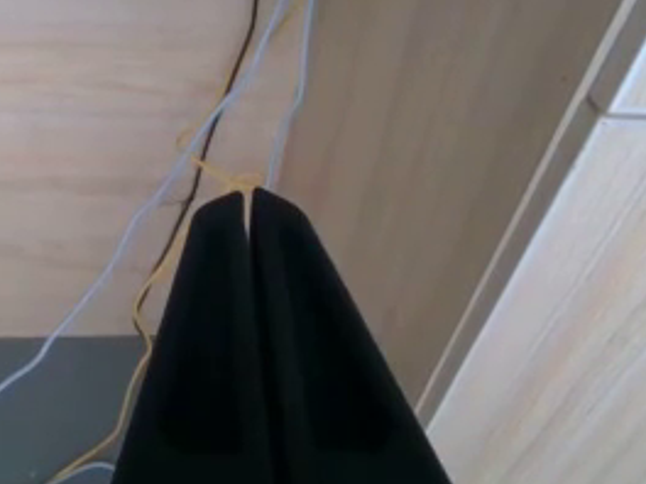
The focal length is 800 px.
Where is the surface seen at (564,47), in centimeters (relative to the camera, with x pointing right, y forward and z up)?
(11.3, 42.7, 9.4)

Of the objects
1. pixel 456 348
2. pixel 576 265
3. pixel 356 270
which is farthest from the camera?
pixel 356 270

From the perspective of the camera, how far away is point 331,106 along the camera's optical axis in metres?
0.790

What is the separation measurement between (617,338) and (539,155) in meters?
0.161

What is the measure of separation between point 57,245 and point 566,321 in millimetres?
721

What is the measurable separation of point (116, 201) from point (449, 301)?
584 millimetres

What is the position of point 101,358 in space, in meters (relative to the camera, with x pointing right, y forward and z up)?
(-0.322, 1.159, -0.171)

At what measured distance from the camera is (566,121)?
428mm

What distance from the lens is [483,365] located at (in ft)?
1.798

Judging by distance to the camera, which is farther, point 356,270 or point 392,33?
point 356,270

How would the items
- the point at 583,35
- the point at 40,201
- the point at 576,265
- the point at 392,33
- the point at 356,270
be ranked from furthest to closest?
the point at 40,201
the point at 356,270
the point at 392,33
the point at 576,265
the point at 583,35

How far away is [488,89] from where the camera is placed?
1.637 ft

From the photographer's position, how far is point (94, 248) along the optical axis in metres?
1.067

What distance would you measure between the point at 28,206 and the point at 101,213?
0.092 metres

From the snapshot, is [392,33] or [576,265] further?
[392,33]

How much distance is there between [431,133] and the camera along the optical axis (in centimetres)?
57.5

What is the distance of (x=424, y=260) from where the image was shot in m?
0.581

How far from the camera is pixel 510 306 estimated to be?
50.7cm

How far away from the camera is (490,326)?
516 millimetres

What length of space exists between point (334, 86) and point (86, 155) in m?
0.338

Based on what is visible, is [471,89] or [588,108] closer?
[588,108]

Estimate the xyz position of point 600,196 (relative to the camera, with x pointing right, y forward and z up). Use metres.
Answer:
(0.138, 0.450, 0.022)

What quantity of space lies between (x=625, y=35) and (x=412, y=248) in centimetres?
24.1
